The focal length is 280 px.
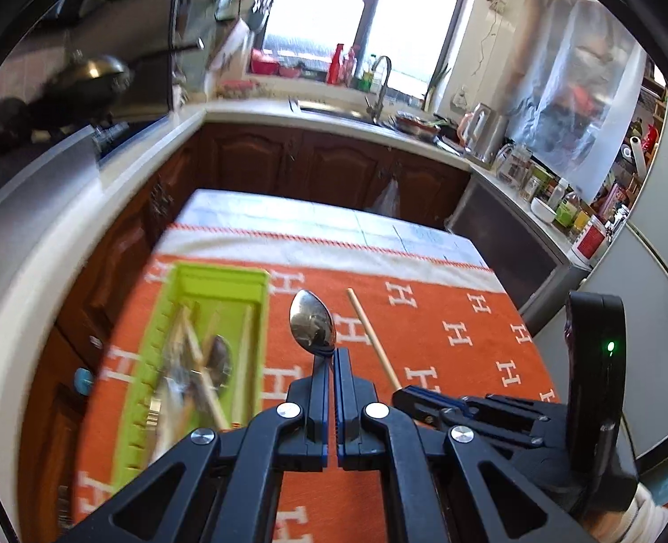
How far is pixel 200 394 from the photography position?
20.8cm

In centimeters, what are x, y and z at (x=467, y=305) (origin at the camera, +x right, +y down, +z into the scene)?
(23.3, 5.7, 43.9)

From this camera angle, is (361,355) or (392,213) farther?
(392,213)

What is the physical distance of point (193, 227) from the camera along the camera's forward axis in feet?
1.332

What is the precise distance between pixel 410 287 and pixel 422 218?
84.8cm

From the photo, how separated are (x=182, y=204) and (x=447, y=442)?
0.859 m

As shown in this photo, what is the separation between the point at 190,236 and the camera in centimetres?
38.7

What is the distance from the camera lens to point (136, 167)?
0.348 meters

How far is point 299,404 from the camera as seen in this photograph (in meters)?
0.085

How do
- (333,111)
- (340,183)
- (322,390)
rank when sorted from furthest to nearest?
(333,111), (340,183), (322,390)

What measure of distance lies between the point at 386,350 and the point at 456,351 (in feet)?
0.376

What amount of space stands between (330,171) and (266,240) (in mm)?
641

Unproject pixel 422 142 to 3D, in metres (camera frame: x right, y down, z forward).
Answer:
(0.377, -0.556, 1.042)

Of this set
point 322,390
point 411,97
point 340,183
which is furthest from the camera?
point 411,97

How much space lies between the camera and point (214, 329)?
0.936ft

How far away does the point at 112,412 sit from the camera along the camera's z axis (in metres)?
0.174

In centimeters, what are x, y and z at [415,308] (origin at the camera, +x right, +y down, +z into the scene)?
(12.3, 5.5, 39.9)

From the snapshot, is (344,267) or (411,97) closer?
(344,267)

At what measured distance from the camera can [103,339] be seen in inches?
11.79

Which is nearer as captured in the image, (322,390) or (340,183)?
(322,390)

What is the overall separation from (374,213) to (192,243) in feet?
2.754

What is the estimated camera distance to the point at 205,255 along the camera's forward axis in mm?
369

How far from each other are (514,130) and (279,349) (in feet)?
4.850
